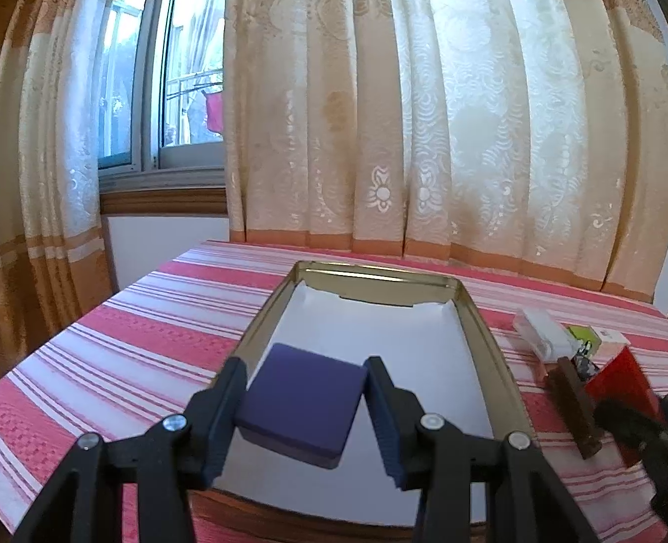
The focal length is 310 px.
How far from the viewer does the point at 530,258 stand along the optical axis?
1.730 feet

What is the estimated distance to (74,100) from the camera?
439 mm

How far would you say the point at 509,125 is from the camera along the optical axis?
418 millimetres

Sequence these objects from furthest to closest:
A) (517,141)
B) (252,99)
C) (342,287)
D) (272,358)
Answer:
(252,99)
(517,141)
(342,287)
(272,358)

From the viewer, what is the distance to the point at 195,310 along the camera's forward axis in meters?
0.332

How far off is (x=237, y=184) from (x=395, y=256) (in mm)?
330

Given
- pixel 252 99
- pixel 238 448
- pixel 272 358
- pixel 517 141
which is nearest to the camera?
pixel 272 358

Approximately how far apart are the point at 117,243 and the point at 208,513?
0.817 m

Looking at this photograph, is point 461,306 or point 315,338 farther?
point 461,306

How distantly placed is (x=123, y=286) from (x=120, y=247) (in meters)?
0.124

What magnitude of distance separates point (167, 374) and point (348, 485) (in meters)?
0.177

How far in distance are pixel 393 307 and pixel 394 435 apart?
0.954 feet

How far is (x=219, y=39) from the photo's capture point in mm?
595

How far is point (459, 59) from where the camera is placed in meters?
0.429

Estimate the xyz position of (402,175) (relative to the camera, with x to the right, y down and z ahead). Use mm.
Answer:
(121, -165, 500)

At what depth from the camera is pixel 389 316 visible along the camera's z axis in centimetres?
34.0

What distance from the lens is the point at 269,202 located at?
1.809 feet

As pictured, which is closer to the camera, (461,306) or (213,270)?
(461,306)

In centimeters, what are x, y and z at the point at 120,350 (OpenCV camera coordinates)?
(-21.1, 7.7, 24.0)

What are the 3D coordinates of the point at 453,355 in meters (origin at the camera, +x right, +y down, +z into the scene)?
(0.120, 0.082, 0.280)

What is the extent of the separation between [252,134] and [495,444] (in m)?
0.562

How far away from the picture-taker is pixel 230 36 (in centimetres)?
41.7

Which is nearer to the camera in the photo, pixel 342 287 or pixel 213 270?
pixel 342 287
